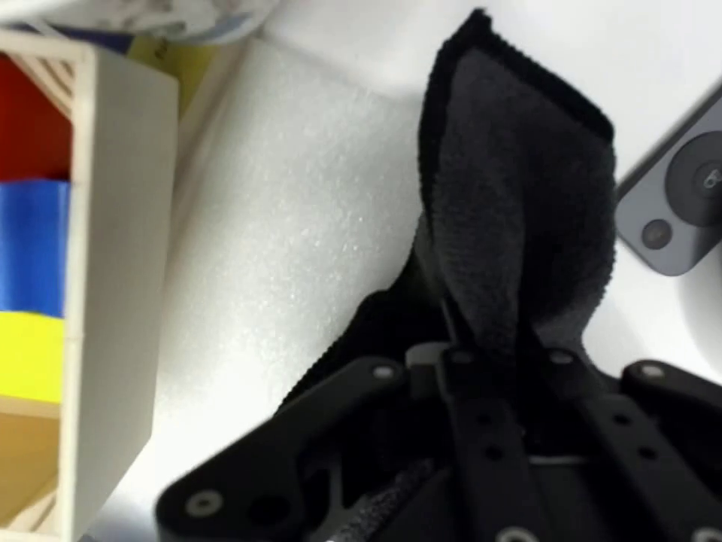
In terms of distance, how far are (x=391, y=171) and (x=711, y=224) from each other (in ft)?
0.46

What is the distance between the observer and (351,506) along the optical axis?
0.365ft

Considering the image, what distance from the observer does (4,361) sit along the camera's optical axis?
17.5 centimetres

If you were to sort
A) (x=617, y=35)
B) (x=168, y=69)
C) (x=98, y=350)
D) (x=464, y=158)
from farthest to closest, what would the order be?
(x=617, y=35) > (x=168, y=69) > (x=98, y=350) > (x=464, y=158)

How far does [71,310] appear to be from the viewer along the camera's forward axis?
14.1 centimetres

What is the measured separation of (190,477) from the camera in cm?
9.0

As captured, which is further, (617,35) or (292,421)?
(617,35)

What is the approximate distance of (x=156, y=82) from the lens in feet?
0.54

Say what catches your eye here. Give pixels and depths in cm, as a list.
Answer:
- towel (521,188): 13.7 cm
- remote (687,181): 22.8 cm

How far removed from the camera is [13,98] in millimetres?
135

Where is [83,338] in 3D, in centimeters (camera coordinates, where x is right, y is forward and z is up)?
(-7.1, 14.4, -1.7)

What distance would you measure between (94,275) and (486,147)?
0.10m

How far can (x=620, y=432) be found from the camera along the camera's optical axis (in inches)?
3.66

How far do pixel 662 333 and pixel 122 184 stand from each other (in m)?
0.23

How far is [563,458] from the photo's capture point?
3.86 inches

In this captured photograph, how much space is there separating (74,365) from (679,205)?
0.759 ft

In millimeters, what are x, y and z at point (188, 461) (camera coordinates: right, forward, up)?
(-83, 267, -91)

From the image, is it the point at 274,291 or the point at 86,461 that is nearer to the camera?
the point at 86,461
